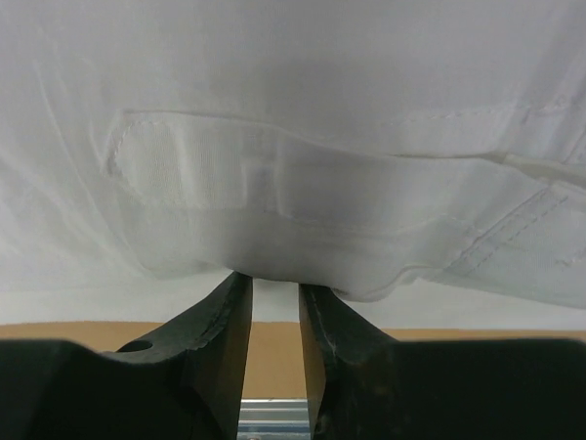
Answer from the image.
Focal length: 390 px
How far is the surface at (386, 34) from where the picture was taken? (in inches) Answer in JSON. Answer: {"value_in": 3.6}
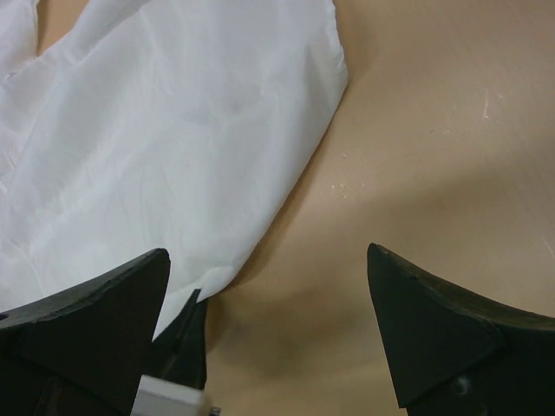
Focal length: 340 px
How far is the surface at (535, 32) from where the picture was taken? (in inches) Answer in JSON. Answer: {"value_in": 7.7}
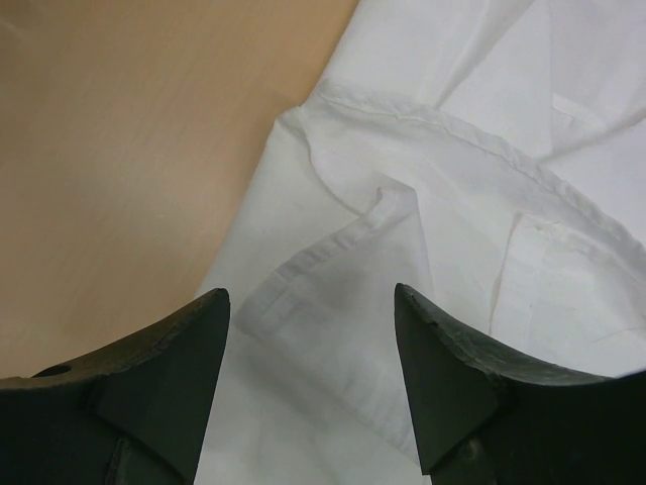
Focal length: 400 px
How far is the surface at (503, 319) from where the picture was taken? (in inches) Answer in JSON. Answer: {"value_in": 7.9}
